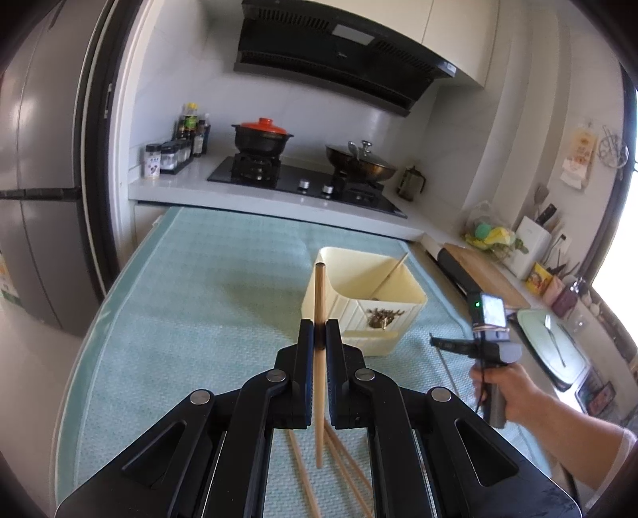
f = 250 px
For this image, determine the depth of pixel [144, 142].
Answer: 24 inches.
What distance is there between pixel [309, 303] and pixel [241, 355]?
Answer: 5 inches.
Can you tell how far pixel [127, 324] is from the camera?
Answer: 12 inches.
